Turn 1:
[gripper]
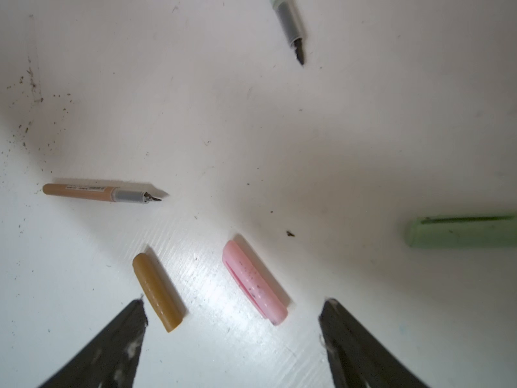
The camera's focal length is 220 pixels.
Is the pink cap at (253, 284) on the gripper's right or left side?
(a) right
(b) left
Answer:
(a)
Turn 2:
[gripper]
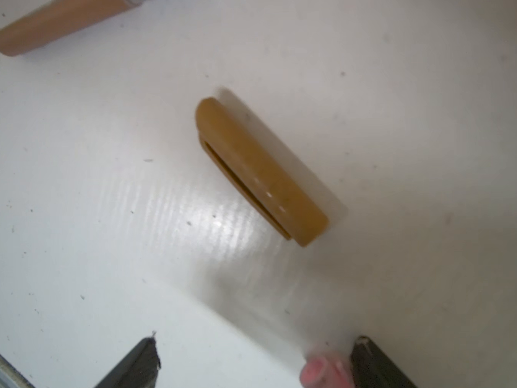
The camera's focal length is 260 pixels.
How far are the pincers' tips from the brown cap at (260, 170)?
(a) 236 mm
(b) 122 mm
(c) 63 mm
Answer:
(c)
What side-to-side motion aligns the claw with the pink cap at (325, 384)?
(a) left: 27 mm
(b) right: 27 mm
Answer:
(b)
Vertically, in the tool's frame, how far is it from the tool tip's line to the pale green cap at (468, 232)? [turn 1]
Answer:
Up: 15 mm
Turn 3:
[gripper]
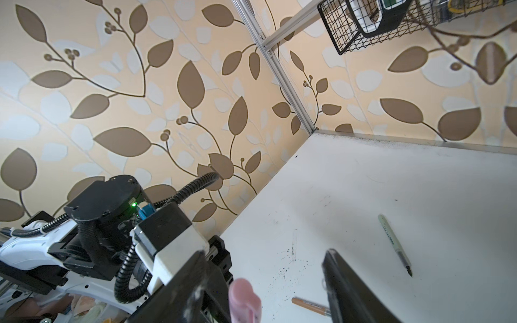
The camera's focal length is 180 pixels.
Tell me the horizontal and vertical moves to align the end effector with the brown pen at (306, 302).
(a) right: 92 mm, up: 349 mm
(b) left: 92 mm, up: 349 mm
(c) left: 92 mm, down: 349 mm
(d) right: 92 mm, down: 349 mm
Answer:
(d)
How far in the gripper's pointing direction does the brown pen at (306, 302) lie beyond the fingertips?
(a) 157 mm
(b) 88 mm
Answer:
(a)
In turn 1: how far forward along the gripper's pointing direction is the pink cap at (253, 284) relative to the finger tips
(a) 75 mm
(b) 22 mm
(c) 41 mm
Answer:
(c)
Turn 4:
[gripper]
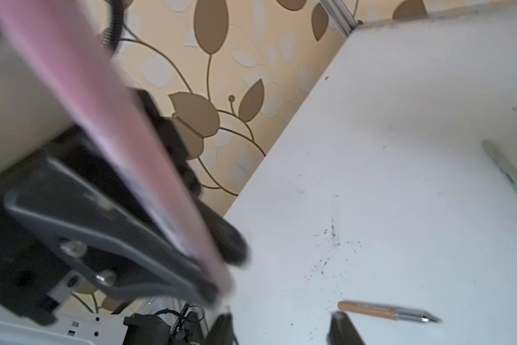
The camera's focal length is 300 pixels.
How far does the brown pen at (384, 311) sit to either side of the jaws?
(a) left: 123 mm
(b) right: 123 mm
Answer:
(b)
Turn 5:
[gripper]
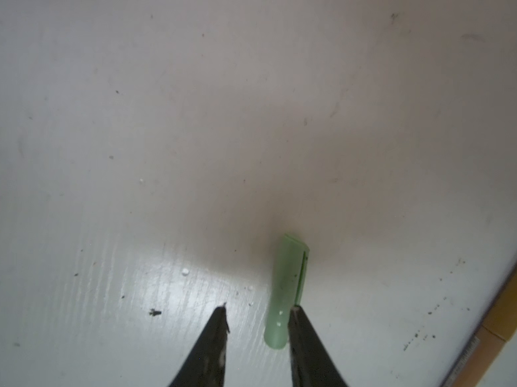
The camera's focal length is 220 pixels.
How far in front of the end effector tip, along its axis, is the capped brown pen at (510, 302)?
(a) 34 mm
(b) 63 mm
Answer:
(a)
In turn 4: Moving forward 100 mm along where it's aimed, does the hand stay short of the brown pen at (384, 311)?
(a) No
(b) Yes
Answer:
(b)
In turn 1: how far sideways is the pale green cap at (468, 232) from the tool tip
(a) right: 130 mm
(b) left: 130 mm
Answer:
(a)
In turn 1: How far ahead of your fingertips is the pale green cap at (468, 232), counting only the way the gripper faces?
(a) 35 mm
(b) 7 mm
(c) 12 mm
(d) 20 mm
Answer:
(a)
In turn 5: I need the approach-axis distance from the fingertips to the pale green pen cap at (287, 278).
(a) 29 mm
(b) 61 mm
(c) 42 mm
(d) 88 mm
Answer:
(a)
